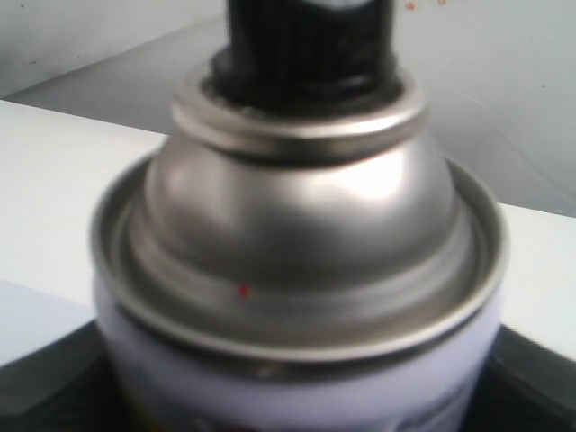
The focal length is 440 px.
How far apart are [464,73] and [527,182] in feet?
0.392

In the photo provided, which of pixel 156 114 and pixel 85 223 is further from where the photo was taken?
pixel 156 114

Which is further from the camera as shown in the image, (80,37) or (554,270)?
(80,37)

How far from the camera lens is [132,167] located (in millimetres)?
345

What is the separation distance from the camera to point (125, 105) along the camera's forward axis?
53.6cm

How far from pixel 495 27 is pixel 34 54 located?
1.649 ft

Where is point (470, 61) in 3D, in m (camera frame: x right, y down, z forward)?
(0.150, -0.112, 0.367)

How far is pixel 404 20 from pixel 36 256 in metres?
0.322

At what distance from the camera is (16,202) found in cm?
32.5

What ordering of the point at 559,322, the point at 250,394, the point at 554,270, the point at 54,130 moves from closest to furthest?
1. the point at 250,394
2. the point at 559,322
3. the point at 554,270
4. the point at 54,130

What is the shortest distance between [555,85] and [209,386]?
1.273 ft

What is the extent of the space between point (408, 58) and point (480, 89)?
6.6 centimetres

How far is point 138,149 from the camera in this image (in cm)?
39.2

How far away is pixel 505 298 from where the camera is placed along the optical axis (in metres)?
0.258

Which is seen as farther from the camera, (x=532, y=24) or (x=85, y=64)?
(x=85, y=64)

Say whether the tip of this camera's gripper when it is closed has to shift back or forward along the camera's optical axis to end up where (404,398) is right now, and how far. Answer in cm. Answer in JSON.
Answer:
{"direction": "back", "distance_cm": 6.2}

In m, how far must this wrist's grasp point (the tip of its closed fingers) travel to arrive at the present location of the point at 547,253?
0.240

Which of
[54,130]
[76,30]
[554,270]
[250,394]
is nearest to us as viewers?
[250,394]

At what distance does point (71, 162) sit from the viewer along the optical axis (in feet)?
1.225

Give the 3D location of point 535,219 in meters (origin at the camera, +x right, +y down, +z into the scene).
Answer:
(0.179, 0.016, 0.323)

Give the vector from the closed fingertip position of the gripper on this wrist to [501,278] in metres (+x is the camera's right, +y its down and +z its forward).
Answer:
(0.120, 0.012, 0.133)

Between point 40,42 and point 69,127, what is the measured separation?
0.552 ft

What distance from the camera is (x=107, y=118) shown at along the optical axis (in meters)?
0.559

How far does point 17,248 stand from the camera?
0.284 m

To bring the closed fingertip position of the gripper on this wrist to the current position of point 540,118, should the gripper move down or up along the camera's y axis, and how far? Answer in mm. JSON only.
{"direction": "up", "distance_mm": 100}

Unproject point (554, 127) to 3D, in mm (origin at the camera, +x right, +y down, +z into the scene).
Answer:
(223, -59, 374)

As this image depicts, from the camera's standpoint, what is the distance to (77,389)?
71 mm
